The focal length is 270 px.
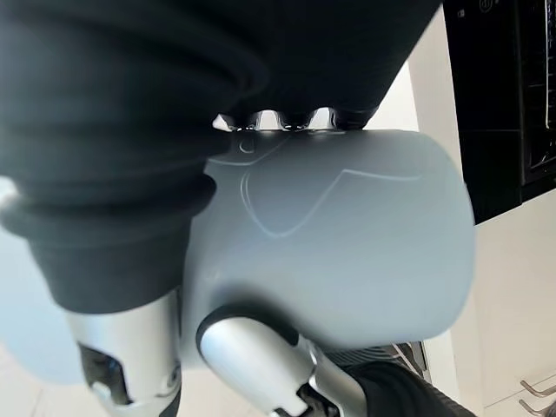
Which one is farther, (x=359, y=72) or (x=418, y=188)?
(x=418, y=188)

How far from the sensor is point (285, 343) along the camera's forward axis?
0.311 ft

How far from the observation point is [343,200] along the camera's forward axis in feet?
0.323

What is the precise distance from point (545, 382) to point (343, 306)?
877mm

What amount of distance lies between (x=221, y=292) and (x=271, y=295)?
0.017 m

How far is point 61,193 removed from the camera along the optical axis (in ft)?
0.181

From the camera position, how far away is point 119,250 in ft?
0.206

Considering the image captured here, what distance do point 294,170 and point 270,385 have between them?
77mm

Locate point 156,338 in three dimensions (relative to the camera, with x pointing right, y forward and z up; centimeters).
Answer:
(-3.1, 8.0, -3.4)

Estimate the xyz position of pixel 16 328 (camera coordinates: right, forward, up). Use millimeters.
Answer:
(-84, 93, -36)

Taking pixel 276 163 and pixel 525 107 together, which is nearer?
pixel 276 163

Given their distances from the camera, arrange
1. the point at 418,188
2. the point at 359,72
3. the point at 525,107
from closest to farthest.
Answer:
the point at 359,72 → the point at 418,188 → the point at 525,107

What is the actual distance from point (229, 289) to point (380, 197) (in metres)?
0.063

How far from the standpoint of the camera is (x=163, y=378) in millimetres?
84

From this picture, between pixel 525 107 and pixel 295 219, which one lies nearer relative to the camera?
pixel 295 219

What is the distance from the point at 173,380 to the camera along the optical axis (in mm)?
87

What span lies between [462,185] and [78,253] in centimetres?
12.5

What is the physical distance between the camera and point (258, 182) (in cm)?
9.4

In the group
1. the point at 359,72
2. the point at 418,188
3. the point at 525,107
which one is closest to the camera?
the point at 359,72

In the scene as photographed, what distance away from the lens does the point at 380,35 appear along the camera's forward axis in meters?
0.061

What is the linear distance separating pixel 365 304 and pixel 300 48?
0.086 m

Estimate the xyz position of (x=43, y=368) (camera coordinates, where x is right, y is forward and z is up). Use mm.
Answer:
(-79, 98, -52)

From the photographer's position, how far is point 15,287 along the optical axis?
0.288 feet
